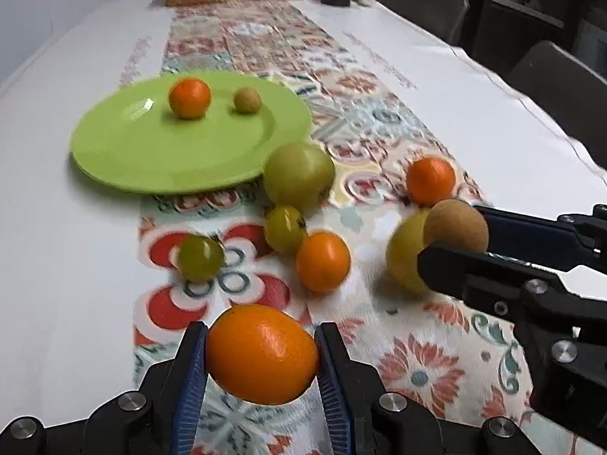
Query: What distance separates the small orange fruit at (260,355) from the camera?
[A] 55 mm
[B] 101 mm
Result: B
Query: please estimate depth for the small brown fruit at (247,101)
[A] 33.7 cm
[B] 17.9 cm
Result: A
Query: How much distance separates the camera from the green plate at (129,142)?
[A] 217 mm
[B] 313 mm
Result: B
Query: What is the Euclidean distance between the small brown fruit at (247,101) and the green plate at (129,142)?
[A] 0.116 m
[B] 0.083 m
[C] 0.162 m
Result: A
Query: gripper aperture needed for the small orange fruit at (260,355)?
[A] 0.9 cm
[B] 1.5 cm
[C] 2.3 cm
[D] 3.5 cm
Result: D
